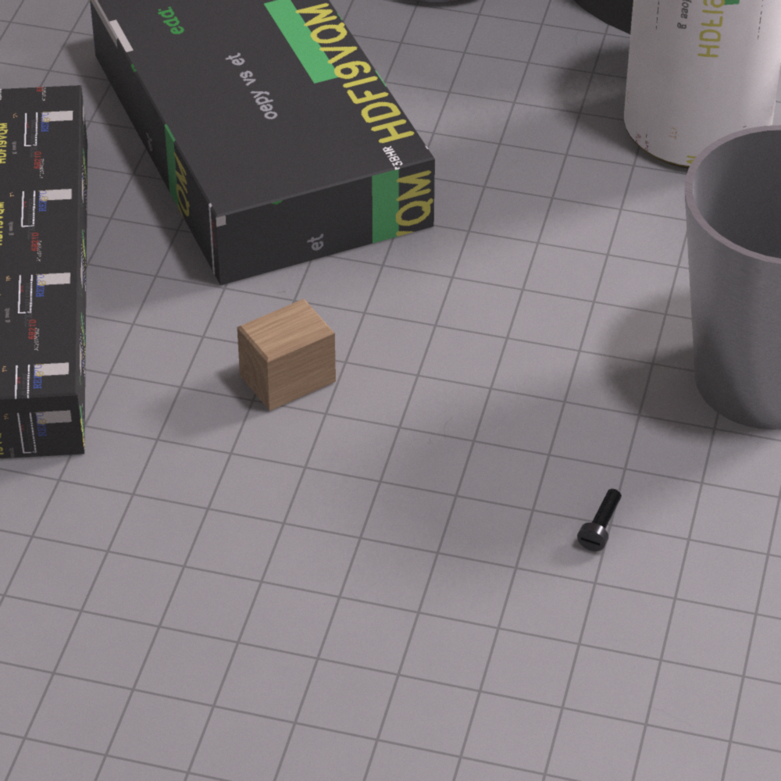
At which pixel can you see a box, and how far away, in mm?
(265, 127), 1087 mm

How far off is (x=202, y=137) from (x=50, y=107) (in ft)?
0.238

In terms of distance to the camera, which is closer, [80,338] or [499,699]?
[499,699]

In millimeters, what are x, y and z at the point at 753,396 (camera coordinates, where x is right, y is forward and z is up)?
(142, 1001, -2)

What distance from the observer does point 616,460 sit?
3.293 ft

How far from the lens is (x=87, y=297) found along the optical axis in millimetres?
1070

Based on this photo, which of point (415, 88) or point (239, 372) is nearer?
point (239, 372)

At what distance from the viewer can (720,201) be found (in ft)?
3.291

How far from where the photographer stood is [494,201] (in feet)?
3.652

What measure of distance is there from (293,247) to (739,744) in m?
0.301

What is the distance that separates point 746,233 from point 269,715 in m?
0.278

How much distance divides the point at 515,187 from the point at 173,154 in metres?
0.151

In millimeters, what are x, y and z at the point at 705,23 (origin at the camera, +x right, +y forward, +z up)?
(132, 1068, 153)

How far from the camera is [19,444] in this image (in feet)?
3.275

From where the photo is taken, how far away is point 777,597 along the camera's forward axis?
3.130 feet

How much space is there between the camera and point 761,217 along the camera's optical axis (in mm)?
1017

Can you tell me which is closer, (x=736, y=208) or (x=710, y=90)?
(x=736, y=208)

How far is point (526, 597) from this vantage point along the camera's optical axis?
954 millimetres
